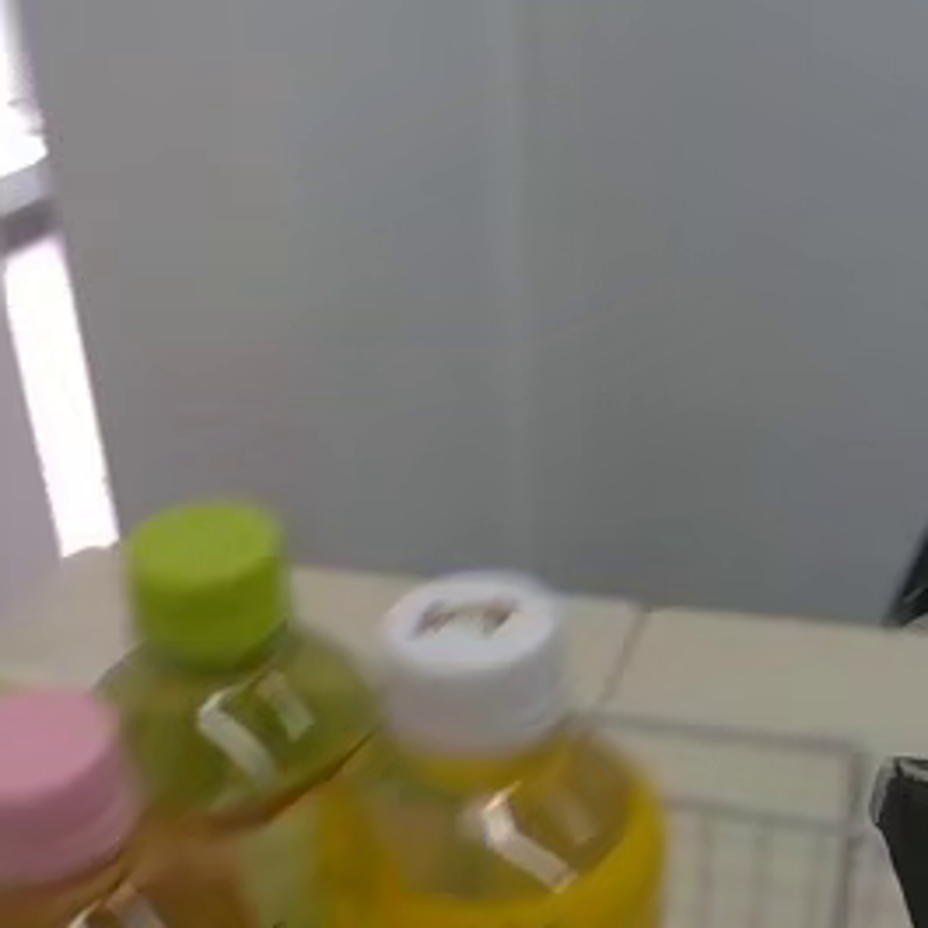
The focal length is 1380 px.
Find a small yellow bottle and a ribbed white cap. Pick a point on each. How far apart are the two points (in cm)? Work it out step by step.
Small yellow bottle: at (492, 835), depth ≈ 23.2 cm
Ribbed white cap: at (471, 642), depth ≈ 23.2 cm
Offset across the image ≈ 3.3 cm
Depth offset = 23.2 - 23.2 = 0.0 cm
Distance = √(offset across the image² + depth offset²) = √(3.3² + 0.0²) = 3.3 cm
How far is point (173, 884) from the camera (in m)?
0.23
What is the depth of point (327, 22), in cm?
85.3
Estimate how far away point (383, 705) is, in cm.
24.2
